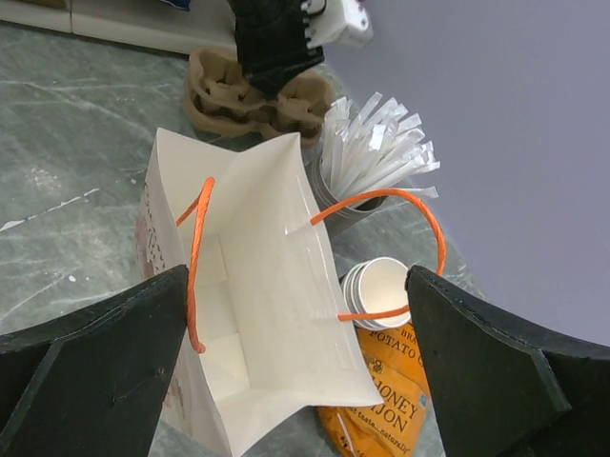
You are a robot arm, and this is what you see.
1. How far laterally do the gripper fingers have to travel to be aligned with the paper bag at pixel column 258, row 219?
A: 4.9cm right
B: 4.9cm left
B: 4.9cm left
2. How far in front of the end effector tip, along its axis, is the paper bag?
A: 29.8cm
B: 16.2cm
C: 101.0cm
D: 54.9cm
B: 16.2cm
